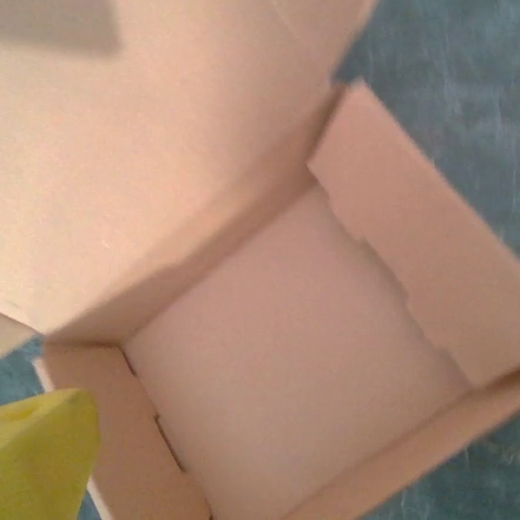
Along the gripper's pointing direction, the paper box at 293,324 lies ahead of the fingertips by 8.2cm.
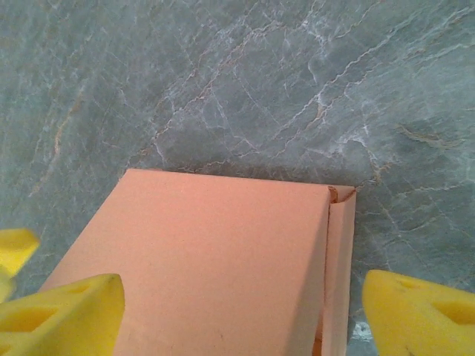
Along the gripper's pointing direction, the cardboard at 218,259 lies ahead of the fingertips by 3.7cm.
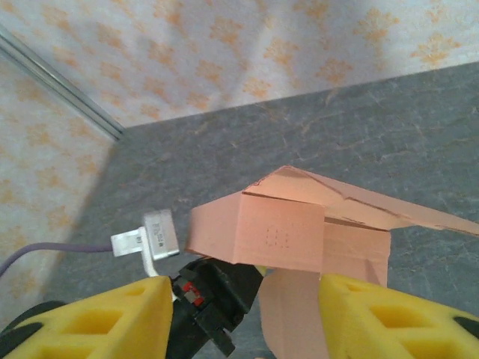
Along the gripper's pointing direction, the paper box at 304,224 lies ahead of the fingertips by 6.3cm.
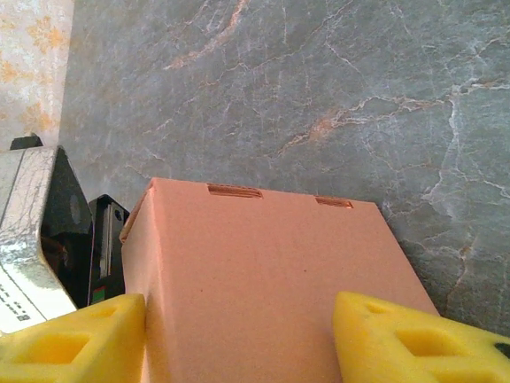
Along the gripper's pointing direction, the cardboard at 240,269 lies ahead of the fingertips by 0.5cm.
